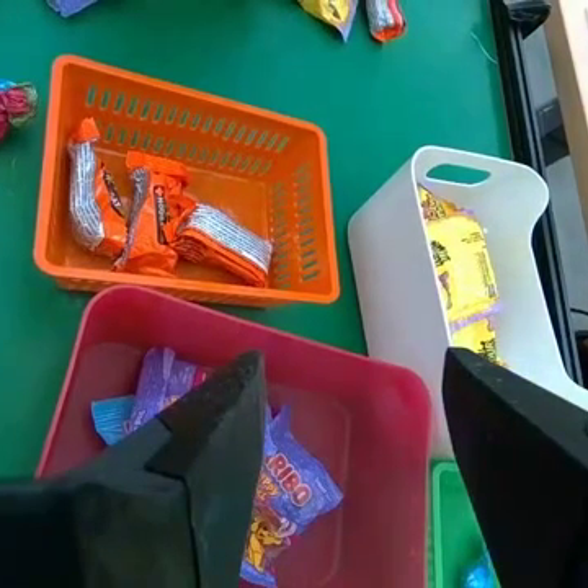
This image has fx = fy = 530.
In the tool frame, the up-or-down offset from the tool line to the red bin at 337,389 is 11.2 centimeters down.
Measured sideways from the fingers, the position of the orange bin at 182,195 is 8.0 centimeters to the left.
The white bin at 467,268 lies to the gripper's right.
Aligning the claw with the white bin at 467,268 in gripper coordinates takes 10.0 centimeters to the right and 5.4 centimeters down.
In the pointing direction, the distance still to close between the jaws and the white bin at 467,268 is 24.4 centimeters.
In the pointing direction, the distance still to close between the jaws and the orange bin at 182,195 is 21.2 centimeters.
